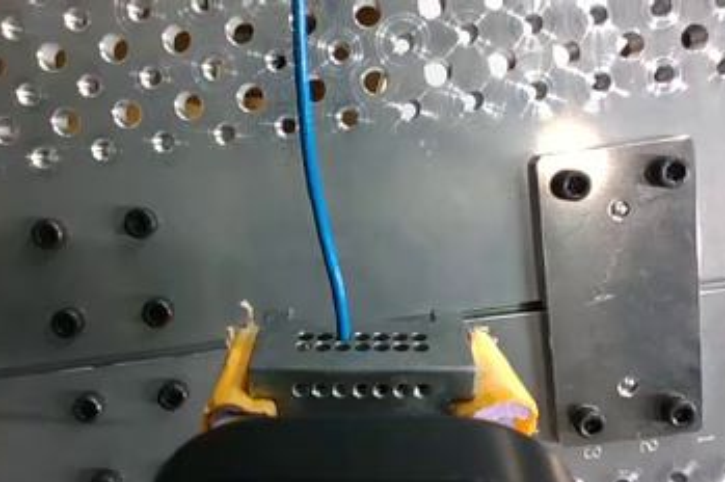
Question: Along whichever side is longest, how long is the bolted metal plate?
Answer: Measured along its longest side, the bolted metal plate is about 10.0 cm.

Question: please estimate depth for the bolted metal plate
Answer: Seen from the camera, the bolted metal plate lies at a depth of 20.8 cm.

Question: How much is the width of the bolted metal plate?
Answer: Side to side, the width of the bolted metal plate is about 5.1 cm.

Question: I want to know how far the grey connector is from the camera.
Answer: The grey connector has a depth from the camera of 11.1 cm.

